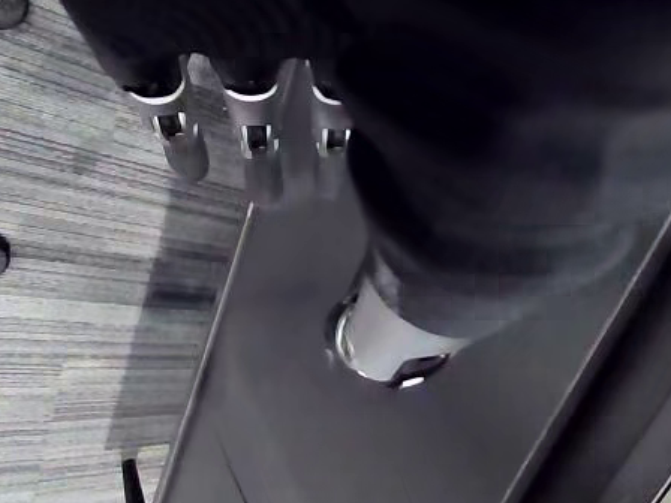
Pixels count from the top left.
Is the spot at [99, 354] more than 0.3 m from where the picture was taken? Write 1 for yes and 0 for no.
1
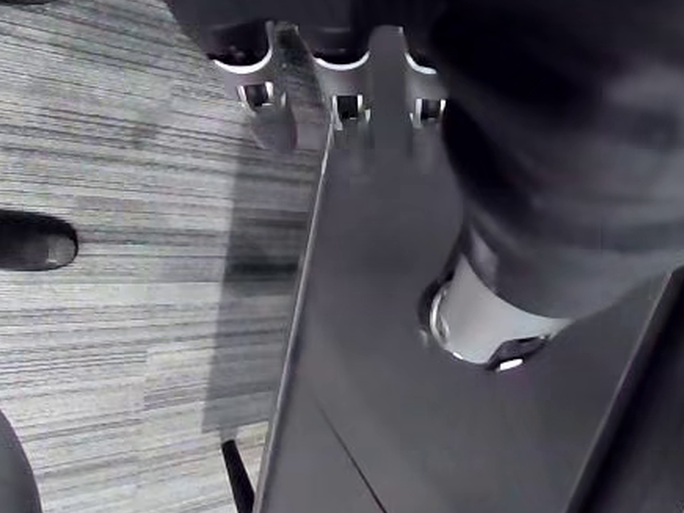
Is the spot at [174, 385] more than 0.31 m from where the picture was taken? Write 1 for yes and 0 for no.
1
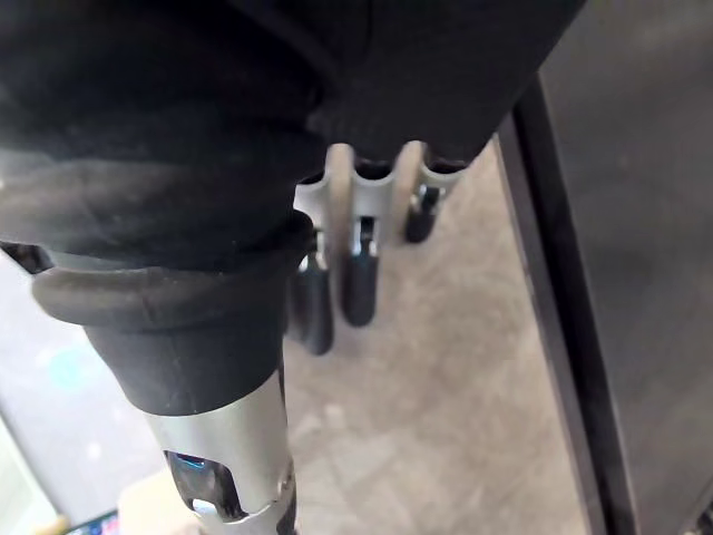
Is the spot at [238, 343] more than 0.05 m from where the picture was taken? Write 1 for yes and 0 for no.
1
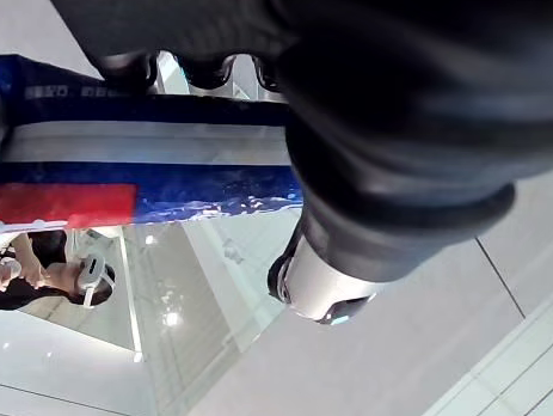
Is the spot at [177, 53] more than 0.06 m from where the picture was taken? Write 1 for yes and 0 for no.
1
